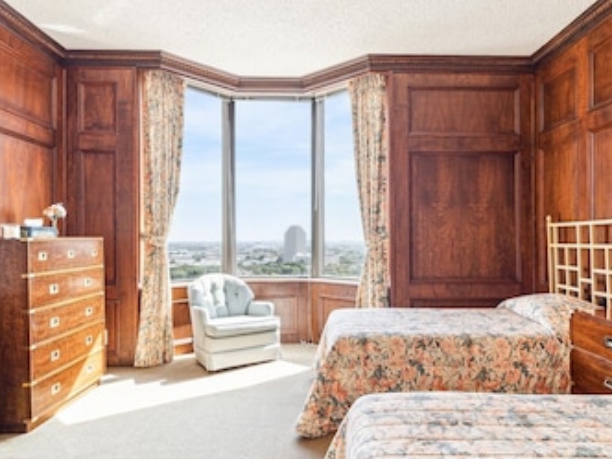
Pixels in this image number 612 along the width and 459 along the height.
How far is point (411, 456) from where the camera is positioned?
53.8 inches

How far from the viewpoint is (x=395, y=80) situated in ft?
16.8

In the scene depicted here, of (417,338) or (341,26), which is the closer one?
(417,338)

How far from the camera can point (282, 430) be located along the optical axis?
10.9ft

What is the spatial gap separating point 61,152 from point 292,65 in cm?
245

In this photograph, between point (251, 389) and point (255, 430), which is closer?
point (255, 430)

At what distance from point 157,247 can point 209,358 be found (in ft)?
4.16

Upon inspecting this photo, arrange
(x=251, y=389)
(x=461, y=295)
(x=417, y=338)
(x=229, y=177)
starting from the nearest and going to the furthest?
(x=417, y=338)
(x=251, y=389)
(x=461, y=295)
(x=229, y=177)

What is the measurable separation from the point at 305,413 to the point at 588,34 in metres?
3.70

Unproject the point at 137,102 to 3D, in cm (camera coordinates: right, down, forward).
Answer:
(-164, -123, 511)

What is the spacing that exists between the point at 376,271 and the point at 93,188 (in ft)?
9.63

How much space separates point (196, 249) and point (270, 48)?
2.31 metres

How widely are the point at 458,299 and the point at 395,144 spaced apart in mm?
1669

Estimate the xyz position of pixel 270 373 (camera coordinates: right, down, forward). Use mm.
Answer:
(-331, 1360, 4694)

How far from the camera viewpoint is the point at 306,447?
121 inches

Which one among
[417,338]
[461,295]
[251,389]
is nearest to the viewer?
[417,338]

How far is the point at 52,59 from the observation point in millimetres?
4953

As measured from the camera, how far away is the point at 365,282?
5.15 meters

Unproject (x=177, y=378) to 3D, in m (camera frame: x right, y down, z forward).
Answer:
(-1.16, 1.37, 4.57)

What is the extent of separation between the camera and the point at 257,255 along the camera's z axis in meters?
6.00

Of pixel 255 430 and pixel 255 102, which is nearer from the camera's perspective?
pixel 255 430

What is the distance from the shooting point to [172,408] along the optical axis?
379cm

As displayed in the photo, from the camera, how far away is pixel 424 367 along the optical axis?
10.3 feet
